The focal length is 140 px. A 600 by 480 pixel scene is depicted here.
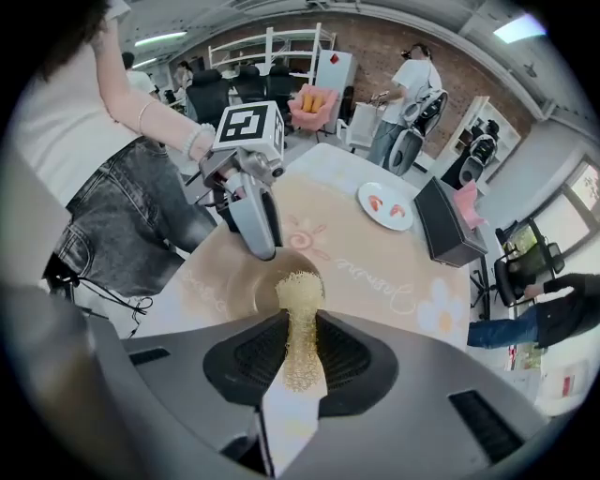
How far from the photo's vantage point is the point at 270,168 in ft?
0.615

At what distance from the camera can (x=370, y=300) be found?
21.4 cm

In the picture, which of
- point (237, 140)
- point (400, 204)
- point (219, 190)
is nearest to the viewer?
point (237, 140)

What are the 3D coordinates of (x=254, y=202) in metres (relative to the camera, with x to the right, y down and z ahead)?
(-0.053, -0.043, 0.150)

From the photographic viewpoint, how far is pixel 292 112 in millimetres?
1643

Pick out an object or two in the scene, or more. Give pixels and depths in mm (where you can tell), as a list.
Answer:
- yellow mesh scrubber [300, 291]
- tablecloth [361, 247]: 263 mm

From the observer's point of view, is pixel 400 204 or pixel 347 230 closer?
pixel 347 230

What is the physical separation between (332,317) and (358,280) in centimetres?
15.1

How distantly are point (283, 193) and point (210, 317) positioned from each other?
27.8 centimetres

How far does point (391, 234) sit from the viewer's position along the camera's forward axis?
0.940 ft

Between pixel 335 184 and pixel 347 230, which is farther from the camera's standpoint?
pixel 335 184

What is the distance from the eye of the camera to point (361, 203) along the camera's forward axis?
30.8cm

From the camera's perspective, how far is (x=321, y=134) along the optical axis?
2.237 metres

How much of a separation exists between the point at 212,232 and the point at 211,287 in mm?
107

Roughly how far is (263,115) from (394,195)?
1.227 ft

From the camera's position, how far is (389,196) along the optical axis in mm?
343

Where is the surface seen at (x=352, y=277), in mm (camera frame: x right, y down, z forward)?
(87, 62, 231)

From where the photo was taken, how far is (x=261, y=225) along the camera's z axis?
0.157 metres
